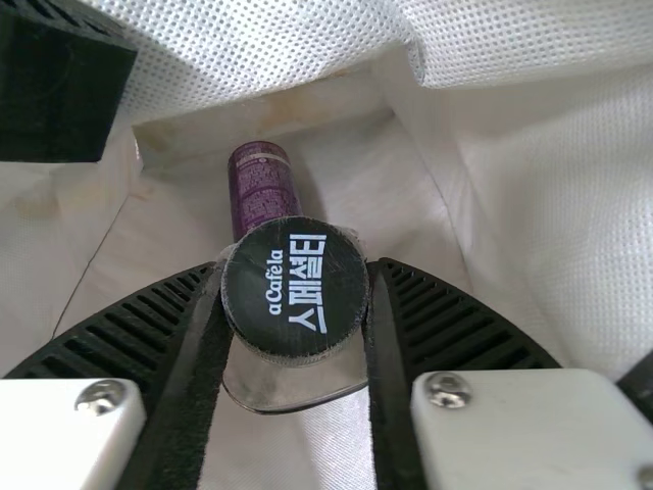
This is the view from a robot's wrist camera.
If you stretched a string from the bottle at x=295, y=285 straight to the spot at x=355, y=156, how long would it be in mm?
about 302 mm
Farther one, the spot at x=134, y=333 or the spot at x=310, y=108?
the spot at x=310, y=108
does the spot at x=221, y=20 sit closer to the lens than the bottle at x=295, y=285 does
yes
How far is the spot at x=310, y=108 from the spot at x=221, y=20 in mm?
about 373 mm
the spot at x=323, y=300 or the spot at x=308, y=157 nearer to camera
the spot at x=323, y=300
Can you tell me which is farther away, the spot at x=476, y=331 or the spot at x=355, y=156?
the spot at x=355, y=156
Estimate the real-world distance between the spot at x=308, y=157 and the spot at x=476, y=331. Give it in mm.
about 323 mm
